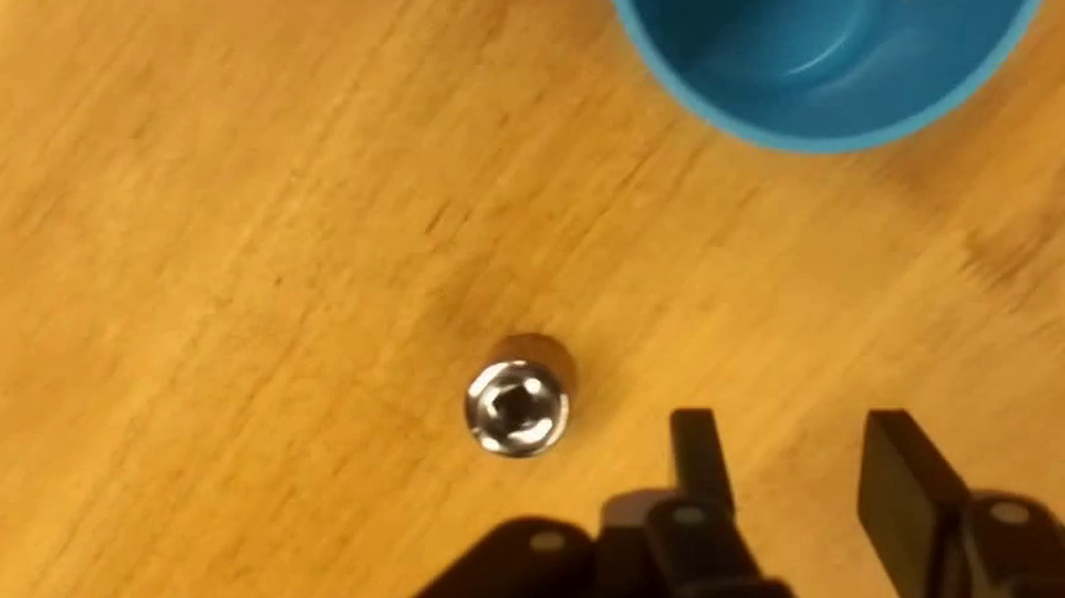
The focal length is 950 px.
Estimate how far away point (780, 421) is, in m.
0.269
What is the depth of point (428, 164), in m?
0.252
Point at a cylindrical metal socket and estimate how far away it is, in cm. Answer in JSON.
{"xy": [520, 394], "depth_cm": 24.0}
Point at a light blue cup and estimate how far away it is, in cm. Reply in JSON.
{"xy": [826, 13], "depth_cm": 23.6}
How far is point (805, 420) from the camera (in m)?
0.269
